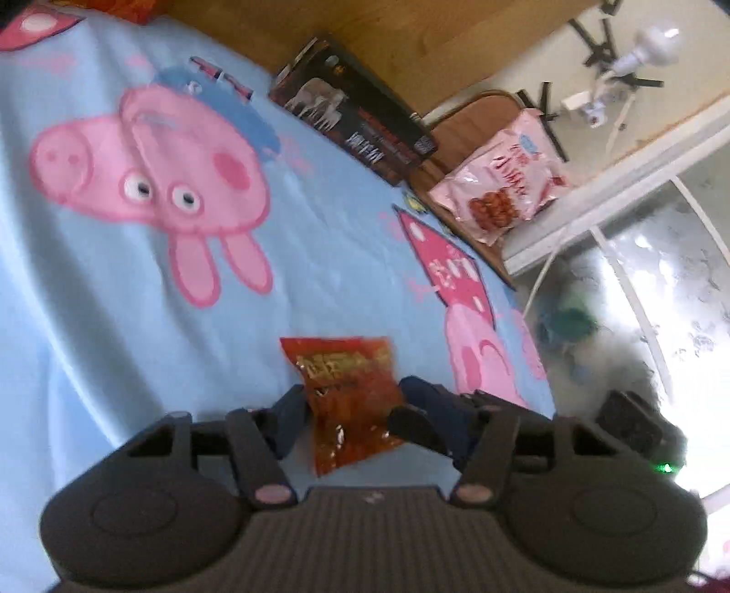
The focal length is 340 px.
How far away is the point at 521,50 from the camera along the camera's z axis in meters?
0.349

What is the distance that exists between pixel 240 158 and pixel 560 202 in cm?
73.4

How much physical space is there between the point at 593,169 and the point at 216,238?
0.794 metres

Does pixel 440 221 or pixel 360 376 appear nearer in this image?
pixel 360 376

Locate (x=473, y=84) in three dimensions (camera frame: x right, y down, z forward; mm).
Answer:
(150, -341, 409)

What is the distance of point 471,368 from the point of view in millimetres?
309

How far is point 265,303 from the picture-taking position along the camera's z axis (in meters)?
0.164

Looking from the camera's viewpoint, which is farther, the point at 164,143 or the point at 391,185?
the point at 391,185

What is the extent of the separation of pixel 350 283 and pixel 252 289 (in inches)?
3.19

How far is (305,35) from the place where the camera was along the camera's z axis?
0.319m

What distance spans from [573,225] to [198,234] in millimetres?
795

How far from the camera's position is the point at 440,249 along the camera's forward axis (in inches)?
15.91

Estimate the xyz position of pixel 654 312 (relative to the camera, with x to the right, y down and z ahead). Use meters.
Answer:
(0.585, 0.001, 0.525)

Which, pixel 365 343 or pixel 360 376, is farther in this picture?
pixel 365 343

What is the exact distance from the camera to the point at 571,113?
1.438 feet

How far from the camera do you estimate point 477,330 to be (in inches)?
14.45

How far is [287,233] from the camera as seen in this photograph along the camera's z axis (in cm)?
20.3

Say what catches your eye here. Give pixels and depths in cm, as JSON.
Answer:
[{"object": "light blue cartoon bed sheet", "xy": [114, 283], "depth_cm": 10.4}, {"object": "pink snack bag", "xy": [502, 187], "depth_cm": 48.8}, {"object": "red snack packet", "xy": [349, 388], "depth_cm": 16.6}, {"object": "black box", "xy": [351, 123], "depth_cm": 32.2}]
